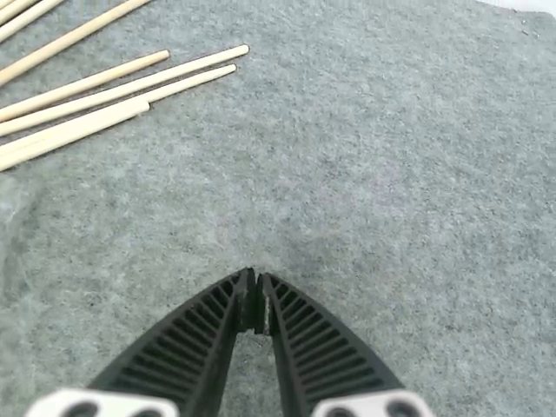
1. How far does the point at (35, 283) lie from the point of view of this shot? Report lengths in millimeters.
165
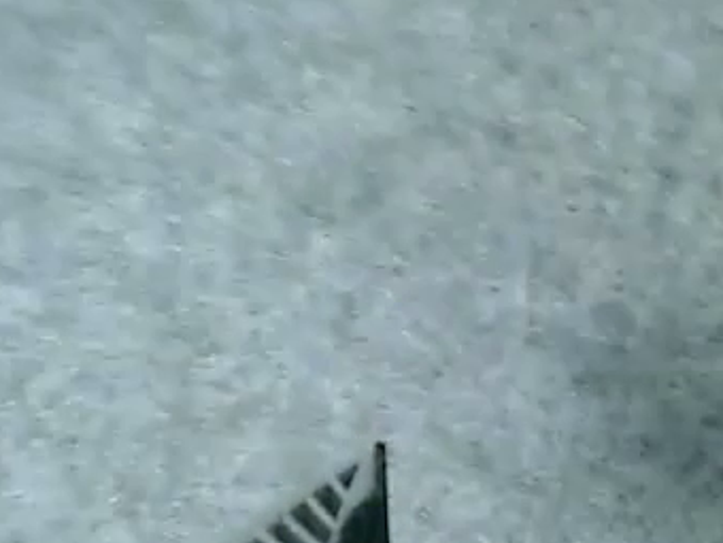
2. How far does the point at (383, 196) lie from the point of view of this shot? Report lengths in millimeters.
184
